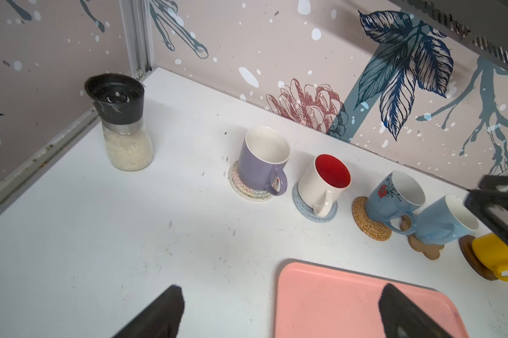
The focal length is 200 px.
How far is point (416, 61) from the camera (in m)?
0.51
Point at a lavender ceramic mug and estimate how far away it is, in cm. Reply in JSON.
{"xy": [255, 170], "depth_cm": 35.5}
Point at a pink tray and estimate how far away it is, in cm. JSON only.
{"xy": [328, 321], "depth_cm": 31.5}
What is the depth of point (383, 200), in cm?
42.6
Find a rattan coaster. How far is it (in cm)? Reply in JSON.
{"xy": [255, 195], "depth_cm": 39.8}
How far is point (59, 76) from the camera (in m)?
0.35
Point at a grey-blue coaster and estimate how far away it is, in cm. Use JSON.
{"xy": [304, 208], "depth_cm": 42.3}
